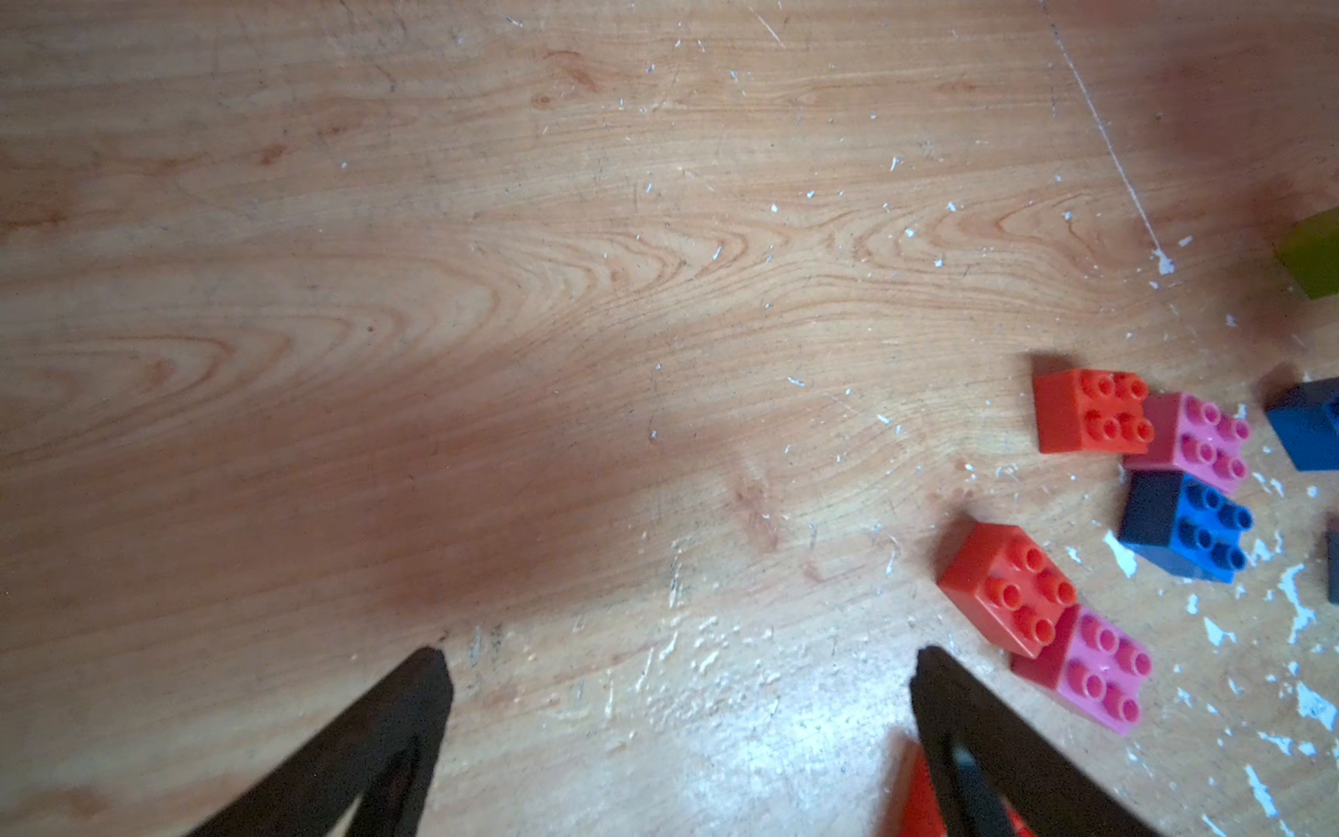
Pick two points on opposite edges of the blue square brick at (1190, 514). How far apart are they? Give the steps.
Real size ≈ 3.8 cm
Opposite edges: (1176, 575), (1198, 480)
Size in the image = √((1198 − 1176)² + (575 − 480)²) = 98 px
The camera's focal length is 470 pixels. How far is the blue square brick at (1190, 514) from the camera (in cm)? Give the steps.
Depth = focal length × real size ÷ size in the image = 470 × 3.8 ÷ 98 = 18.2 cm
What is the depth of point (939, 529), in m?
0.187
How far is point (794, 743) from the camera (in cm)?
16.3
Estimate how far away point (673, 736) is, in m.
0.156
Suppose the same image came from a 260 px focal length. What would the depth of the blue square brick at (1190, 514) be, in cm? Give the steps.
Depth = focal length × real size ÷ size in the image = 260 × 3.8 ÷ 98 = 10.1 cm
